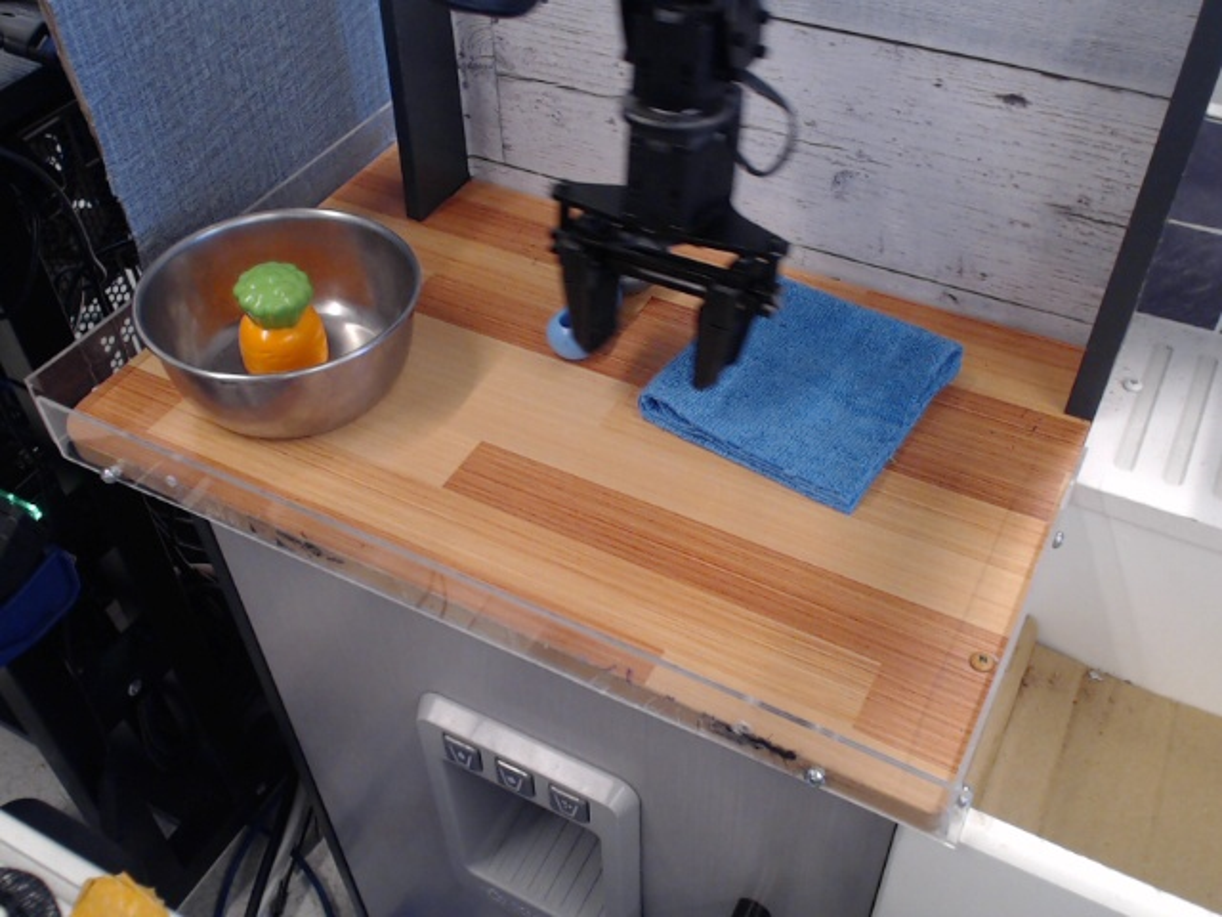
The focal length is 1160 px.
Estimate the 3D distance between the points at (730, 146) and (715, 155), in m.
0.01
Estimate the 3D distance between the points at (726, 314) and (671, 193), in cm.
5.1
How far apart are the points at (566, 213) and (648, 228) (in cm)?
4.5
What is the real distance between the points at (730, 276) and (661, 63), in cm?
8.4
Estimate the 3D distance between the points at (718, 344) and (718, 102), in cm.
9.2
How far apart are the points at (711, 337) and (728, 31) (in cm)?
11.6
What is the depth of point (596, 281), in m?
0.48
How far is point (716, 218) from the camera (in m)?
0.45
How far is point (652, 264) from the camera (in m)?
0.46
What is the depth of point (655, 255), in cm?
46.6
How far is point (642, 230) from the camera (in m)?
0.45
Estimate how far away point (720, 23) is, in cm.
40.3
